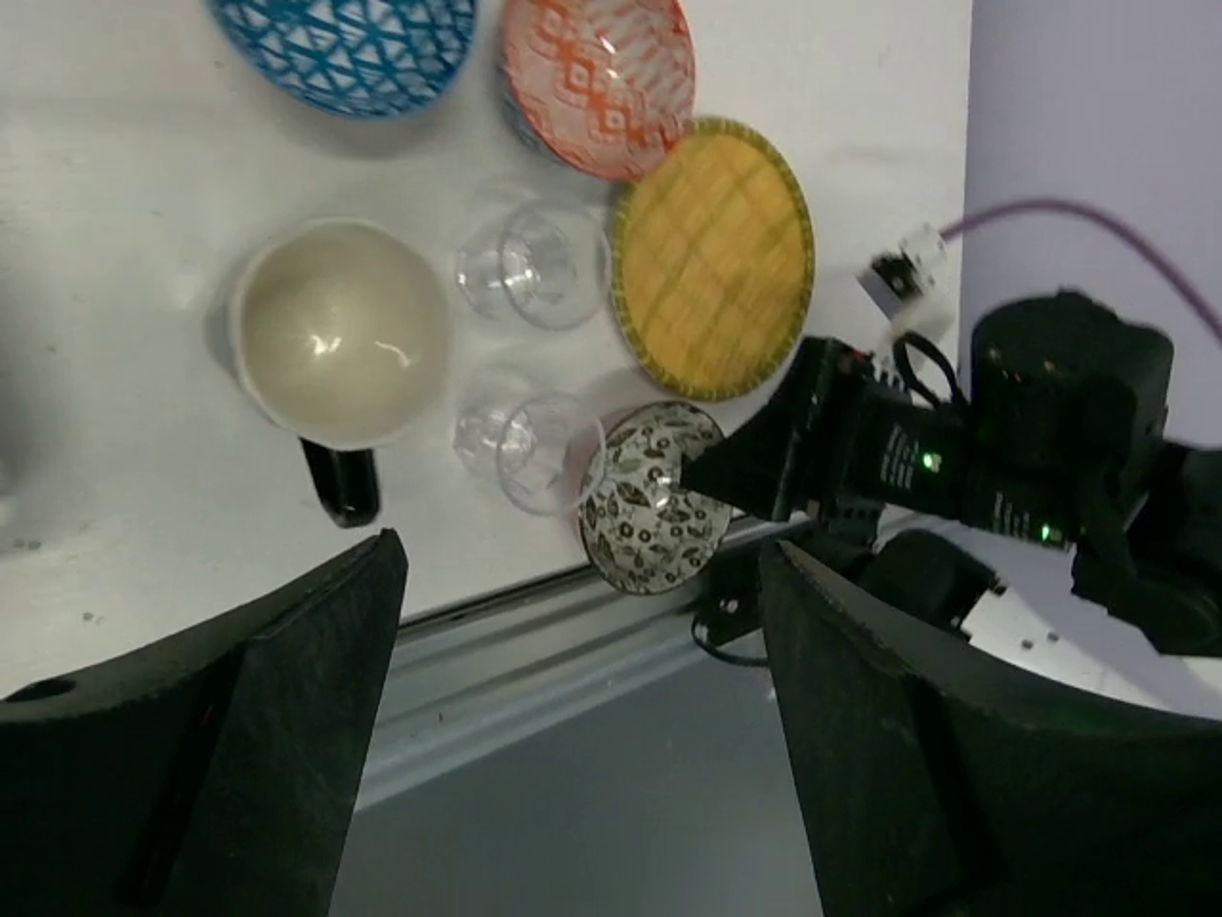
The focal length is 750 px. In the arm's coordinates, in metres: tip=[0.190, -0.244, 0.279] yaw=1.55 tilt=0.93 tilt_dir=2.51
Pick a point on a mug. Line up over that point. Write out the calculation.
Mug: at (337, 319)
Spot straight below the gripper: (333, 452)
Gap right in the image ≈ 0.010 m
Gap up in the image ≈ 0.048 m
Image right, in the arm's axes = (cos(yaw), sin(yaw)) = (cos(1.55), sin(1.55)) = (0.021, 1.000)
Image up, in the arm's axes = (-sin(yaw), cos(yaw)) = (-1.000, 0.021)
Move = gap right * image right + gap up * image up = 0.010 * (0.021, 1.000) + 0.048 * (-1.000, 0.021) = (-0.048, 0.011) m
Target = tip + move = (0.190, -0.244) + (-0.048, 0.011) = (0.142, -0.233) m
Length of the move = sqrt((-0.048)^2 + 0.011^2) = 0.049 m
Already lined up (within 0.02 m)? 0.049 >= 0.02, so no
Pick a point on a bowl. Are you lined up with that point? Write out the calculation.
Bowl: at (600, 71)
Spot straight below the gripper: (333, 452)
Gap right in the image ≈ 0.181 m
Gap up in the image ≈ 0.190 m
Image right, in the arm's axes = (cos(yaw), sin(yaw)) = (cos(1.55), sin(1.55)) = (0.021, 1.000)
Image up, in the arm's axes = (-sin(yaw), cos(yaw)) = (-1.000, 0.021)
Move = gap right * image right + gap up * image up = 0.181 * (0.021, 1.000) + 0.190 * (-1.000, 0.021) = (-0.186, 0.185) m
Target = tip + move = (0.190, -0.244) + (-0.186, 0.185) = (0.004, -0.059) m
Length of the move = sqrt((-0.186)^2 + 0.185^2) = 0.262 m
Lined up (within 0.02 m)? 0.262 >= 0.02, so no
